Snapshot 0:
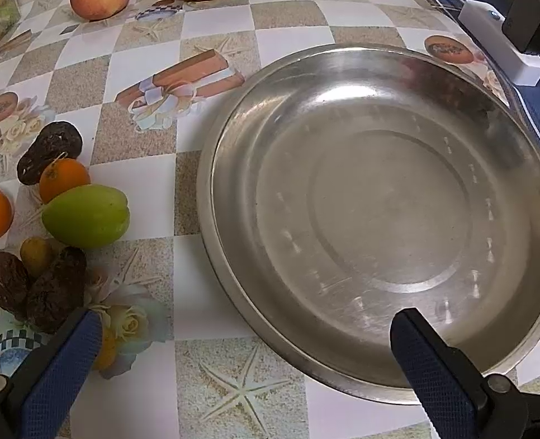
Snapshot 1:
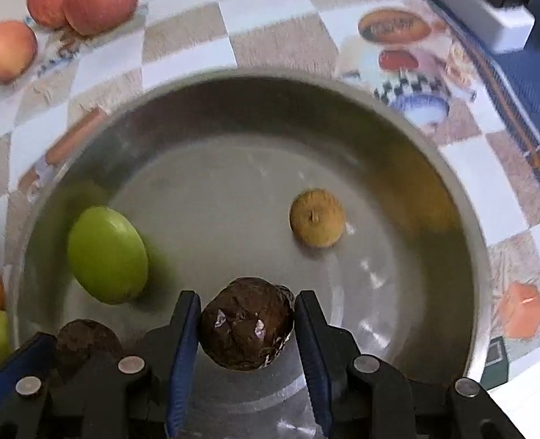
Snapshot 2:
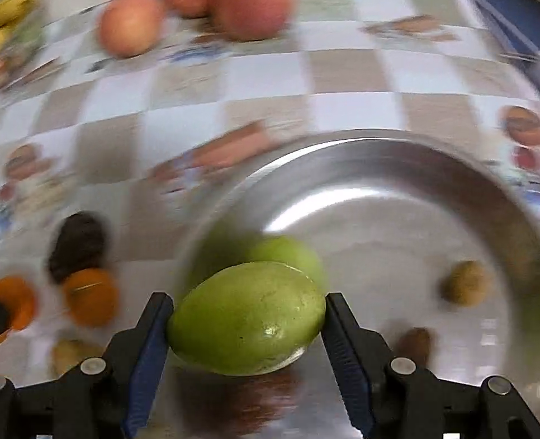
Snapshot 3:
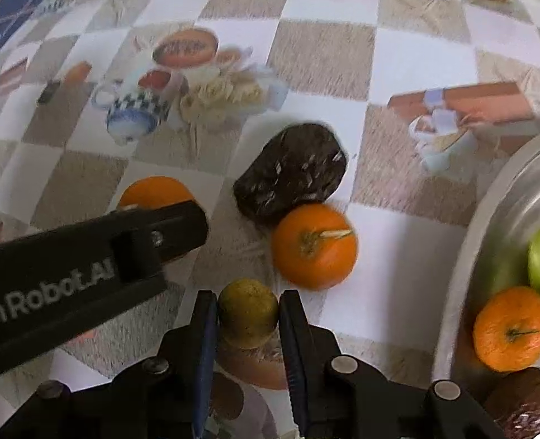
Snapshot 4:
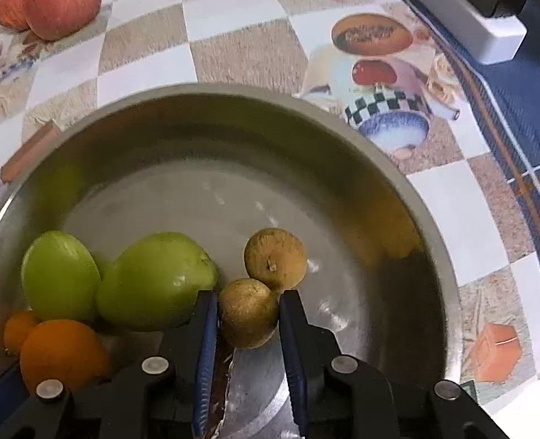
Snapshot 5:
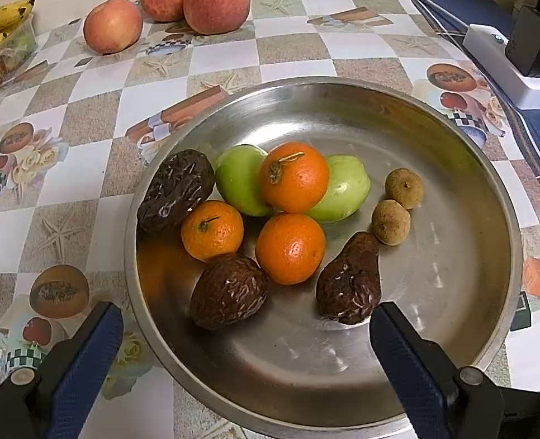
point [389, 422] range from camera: 12.8 centimetres
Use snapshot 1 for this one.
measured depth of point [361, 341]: 14.9 centimetres
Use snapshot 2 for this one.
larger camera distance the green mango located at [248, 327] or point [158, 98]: Point [158, 98]
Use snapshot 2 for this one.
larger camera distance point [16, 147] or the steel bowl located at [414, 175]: Point [16, 147]
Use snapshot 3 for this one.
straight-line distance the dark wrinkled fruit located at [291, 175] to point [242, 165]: 4.3 centimetres
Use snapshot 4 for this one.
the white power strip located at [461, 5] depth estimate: 17.7 centimetres
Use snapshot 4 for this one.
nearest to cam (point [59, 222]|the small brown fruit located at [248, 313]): The small brown fruit located at [248, 313]
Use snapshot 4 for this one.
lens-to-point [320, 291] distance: 15.1 centimetres
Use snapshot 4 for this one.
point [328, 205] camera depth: 15.6 centimetres
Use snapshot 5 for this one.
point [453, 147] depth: 21.2 centimetres
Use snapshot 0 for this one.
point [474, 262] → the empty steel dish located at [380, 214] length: 7.0 centimetres
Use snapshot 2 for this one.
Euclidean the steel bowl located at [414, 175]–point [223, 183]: 12.5 centimetres
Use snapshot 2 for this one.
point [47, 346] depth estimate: 19.0 centimetres
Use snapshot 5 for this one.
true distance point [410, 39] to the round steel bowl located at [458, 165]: 18.6 centimetres
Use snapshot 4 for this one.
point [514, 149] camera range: 16.1 centimetres
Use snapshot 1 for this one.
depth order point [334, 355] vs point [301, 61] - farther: Point [301, 61]
